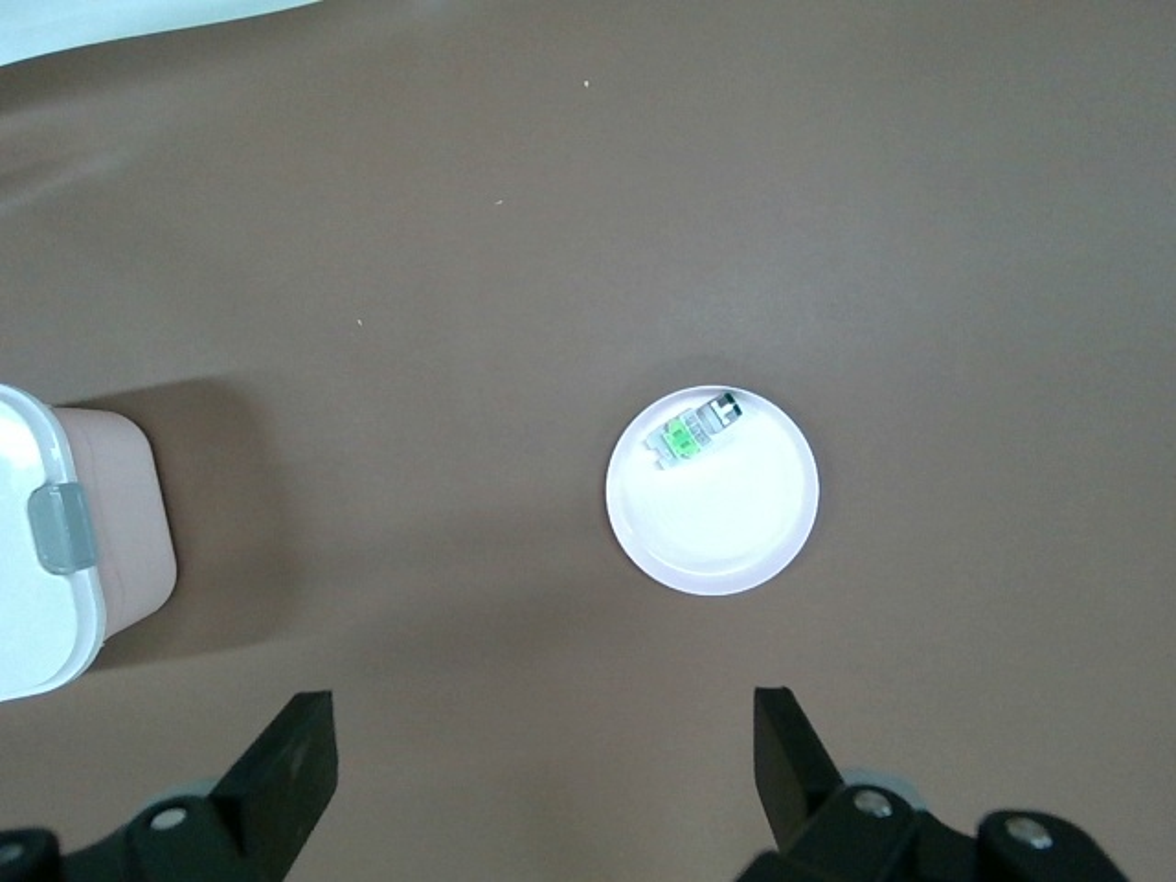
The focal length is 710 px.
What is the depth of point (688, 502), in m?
0.637
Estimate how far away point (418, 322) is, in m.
0.647
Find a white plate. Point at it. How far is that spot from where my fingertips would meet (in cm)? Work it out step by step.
Where the fingertips would meet: pixel (545, 702), depth ≈ 16.4 cm
White plate: pixel (712, 524), depth ≈ 63.7 cm
Ahead = object depth - fingertip depth = 63.7 - 16.4 = 47.3 cm
Right of the fingertips ≈ 11.8 cm
Down from the fingertips ≈ 1.2 cm
Total distance = √(ahead² + right² + down²) = √(47.3² + 11.8² + 1.2²) = 48.8 cm
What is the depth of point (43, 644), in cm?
52.6
